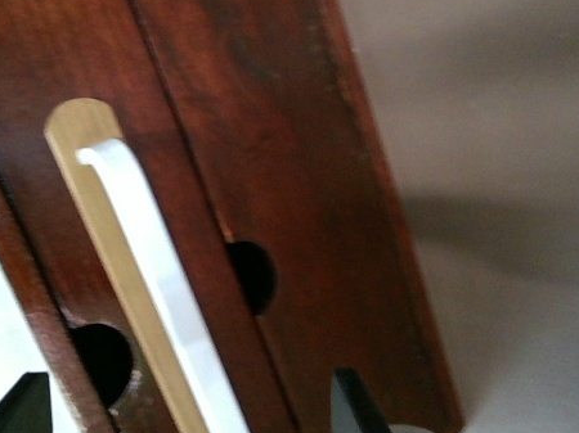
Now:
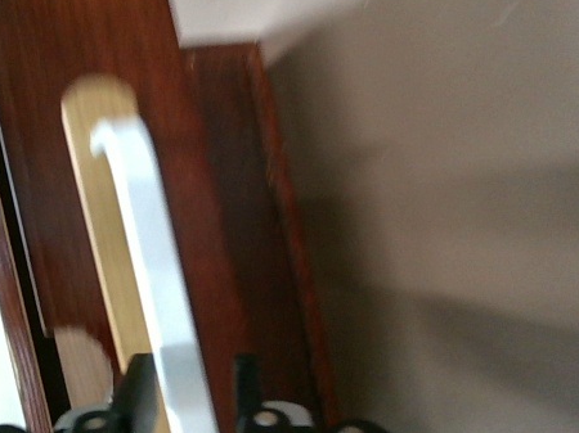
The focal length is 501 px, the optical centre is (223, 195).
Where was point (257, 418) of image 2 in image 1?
on the gripper
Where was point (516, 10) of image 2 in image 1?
out of view
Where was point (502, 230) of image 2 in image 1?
out of view
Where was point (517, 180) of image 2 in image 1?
out of view
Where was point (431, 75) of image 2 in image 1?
out of view
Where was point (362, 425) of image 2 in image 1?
on the gripper
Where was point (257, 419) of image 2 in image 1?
on the gripper
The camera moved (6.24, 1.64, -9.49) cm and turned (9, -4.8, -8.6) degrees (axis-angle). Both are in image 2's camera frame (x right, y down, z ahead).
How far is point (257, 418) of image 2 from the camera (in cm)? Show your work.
Same point in image 1: it moves with the camera, so can't triangulate
Estimated depth: about 11.5 cm
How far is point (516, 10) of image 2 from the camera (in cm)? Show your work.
Same point in image 1: out of view, so can't triangulate
Estimated depth: about 18.5 cm
